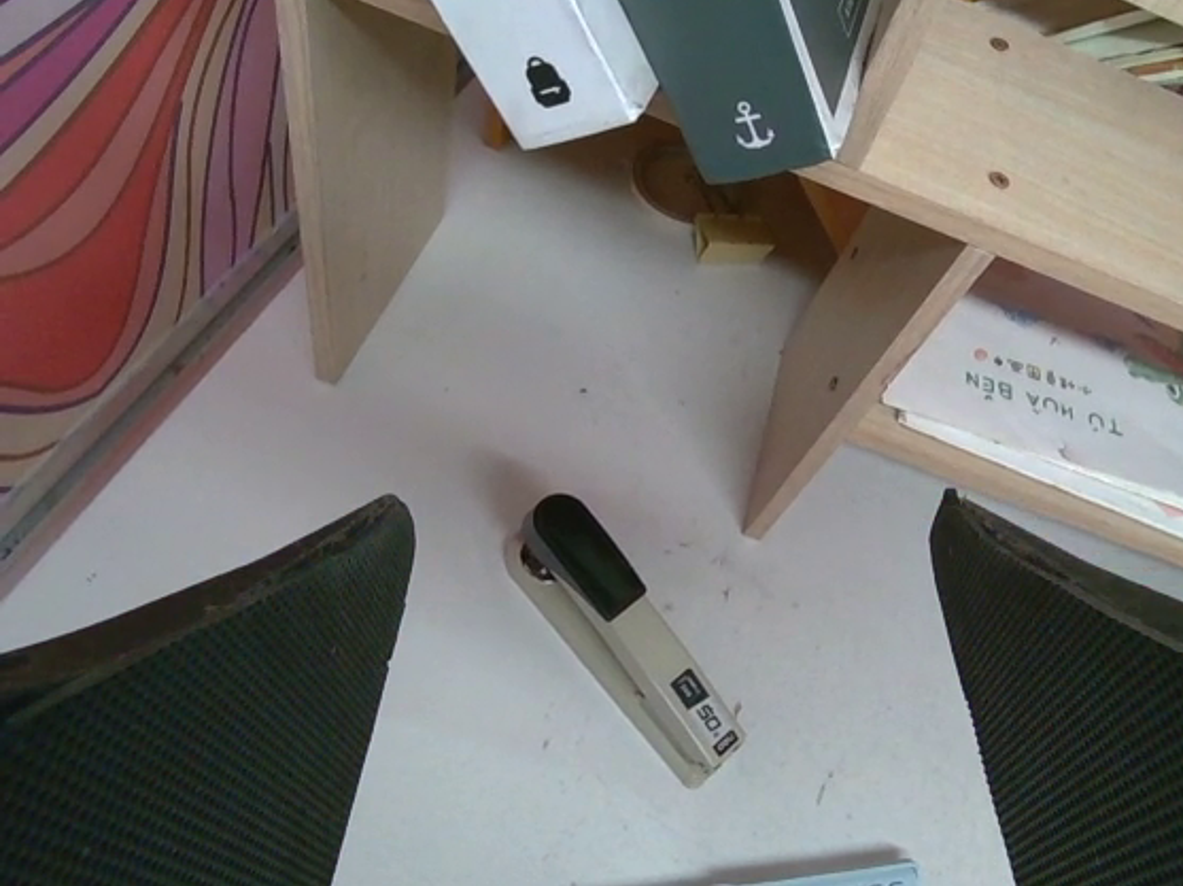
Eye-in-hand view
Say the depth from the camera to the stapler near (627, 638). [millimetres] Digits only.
378
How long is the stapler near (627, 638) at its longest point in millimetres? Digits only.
143
